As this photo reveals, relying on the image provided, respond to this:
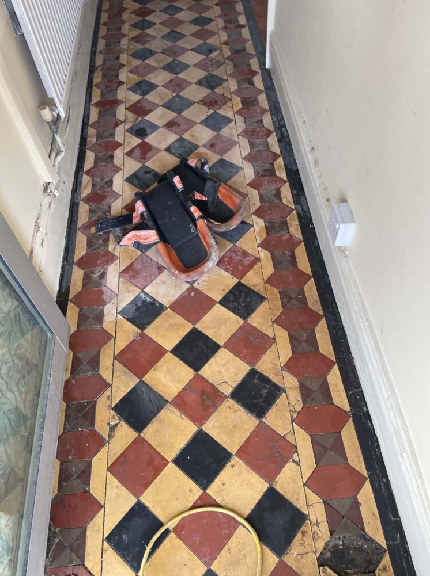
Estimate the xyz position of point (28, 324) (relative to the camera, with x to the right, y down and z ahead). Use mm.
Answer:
(-605, 120, 1407)

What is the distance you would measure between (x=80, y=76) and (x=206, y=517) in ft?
8.09

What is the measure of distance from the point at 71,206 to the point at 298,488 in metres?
1.58

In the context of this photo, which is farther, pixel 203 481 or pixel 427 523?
pixel 203 481

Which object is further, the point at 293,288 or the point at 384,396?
the point at 293,288

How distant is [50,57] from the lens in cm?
193

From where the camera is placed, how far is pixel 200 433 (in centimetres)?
147

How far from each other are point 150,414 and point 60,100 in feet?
4.78

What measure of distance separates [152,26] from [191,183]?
1.78 metres

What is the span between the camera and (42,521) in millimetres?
1267

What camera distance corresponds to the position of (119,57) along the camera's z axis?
2.90 metres

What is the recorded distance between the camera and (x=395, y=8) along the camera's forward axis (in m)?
1.08

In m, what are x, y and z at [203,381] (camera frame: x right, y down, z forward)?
(-0.04, 0.34, 1.58)

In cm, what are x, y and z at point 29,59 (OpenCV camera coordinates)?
(-81, -99, 188)

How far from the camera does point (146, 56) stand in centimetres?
288

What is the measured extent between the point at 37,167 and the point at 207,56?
5.31 ft

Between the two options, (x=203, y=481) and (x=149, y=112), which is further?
(x=149, y=112)

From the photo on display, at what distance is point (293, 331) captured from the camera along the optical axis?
5.51 ft

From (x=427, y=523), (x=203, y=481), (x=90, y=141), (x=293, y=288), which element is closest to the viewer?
(x=427, y=523)

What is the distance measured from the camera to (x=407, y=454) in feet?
4.00

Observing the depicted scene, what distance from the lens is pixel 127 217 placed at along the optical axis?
196cm

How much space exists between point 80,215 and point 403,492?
5.65ft

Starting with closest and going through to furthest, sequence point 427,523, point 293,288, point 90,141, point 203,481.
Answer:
point 427,523, point 203,481, point 293,288, point 90,141
